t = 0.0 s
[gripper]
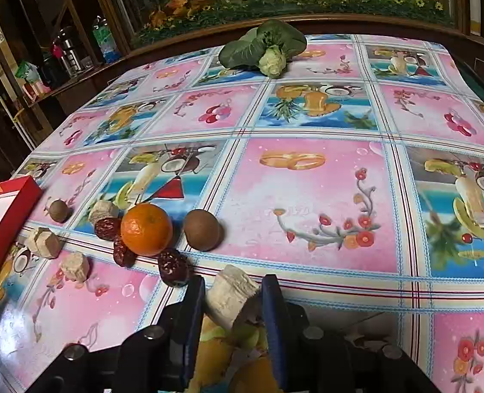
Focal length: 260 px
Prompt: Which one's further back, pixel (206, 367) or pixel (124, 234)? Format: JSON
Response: {"answer": "pixel (124, 234)"}

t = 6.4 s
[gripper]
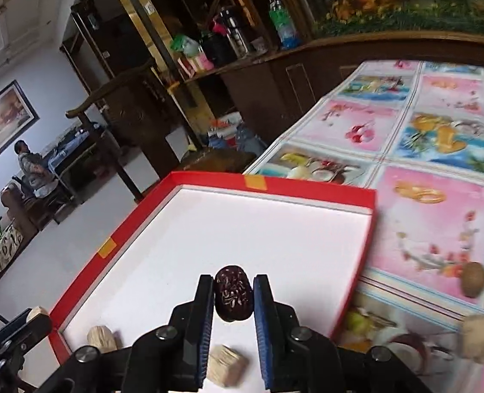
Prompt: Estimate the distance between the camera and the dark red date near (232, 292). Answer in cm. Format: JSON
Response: {"answer_cm": 11.4}

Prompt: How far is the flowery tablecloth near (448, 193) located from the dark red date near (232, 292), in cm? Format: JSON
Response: {"answer_cm": 21.8}

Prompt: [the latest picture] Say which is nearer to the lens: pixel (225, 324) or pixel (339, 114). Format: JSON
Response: {"answer": "pixel (225, 324)"}

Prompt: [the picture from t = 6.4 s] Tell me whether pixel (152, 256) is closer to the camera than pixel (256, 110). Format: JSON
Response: {"answer": true}

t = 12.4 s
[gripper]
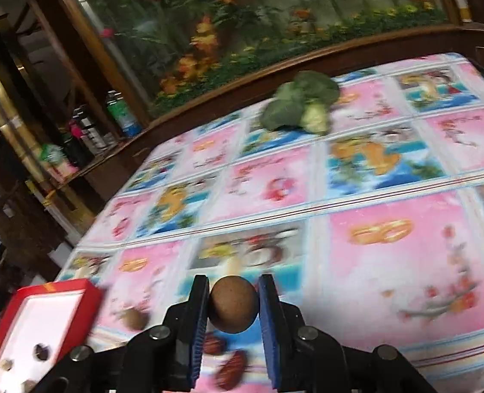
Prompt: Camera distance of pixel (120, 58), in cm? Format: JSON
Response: {"answer_cm": 126.7}

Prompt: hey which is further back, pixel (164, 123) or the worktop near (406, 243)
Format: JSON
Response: {"answer": "pixel (164, 123)"}

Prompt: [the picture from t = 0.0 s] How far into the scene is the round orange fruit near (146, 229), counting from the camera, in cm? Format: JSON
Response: {"answer_cm": 15.5}

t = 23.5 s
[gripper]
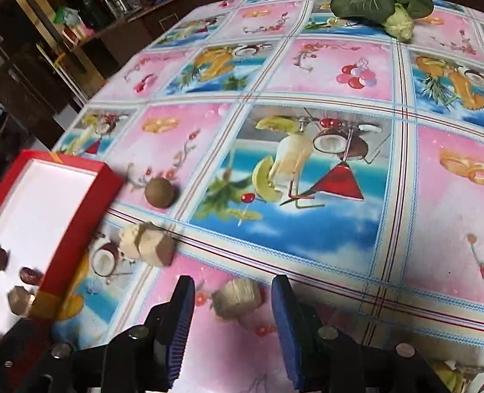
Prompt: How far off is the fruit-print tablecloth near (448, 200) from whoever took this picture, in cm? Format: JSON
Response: {"answer_cm": 13.1}

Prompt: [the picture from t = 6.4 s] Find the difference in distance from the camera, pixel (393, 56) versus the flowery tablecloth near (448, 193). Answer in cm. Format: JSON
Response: {"answer_cm": 74.5}

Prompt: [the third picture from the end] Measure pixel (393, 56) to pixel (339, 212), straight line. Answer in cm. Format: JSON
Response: {"answer_cm": 114.7}

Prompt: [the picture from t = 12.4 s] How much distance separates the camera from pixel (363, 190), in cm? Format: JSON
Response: {"answer_cm": 23.5}

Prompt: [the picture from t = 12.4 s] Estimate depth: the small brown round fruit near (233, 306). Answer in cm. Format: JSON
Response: {"answer_cm": 10.0}

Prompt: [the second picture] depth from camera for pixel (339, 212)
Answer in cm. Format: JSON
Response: {"answer_cm": 22.1}

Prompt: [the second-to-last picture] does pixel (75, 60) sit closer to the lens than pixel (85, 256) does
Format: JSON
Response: {"answer": false}

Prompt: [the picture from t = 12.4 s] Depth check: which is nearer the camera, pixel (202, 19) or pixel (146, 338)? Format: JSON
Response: {"answer": "pixel (146, 338)"}

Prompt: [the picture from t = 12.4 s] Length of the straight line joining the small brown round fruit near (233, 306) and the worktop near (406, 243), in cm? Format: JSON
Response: {"answer_cm": 14.5}

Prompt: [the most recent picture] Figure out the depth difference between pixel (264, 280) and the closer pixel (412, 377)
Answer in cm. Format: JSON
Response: {"answer_cm": 9.3}

